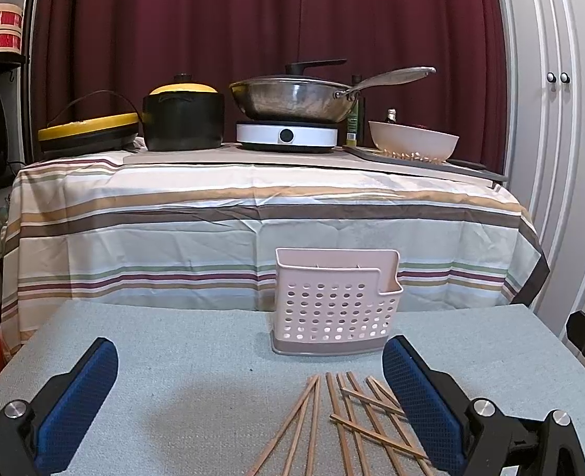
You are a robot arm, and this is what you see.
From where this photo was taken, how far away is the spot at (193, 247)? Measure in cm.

Roughly 61.2 cm from the viewpoint.

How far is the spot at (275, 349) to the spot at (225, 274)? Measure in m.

Looks like 0.230 m.

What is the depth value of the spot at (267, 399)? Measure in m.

It's about 0.366 m away.

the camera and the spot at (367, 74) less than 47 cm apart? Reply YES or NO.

NO.

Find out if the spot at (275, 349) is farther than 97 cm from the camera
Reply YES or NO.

NO.

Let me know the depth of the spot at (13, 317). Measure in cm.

It's 55.7 cm away.

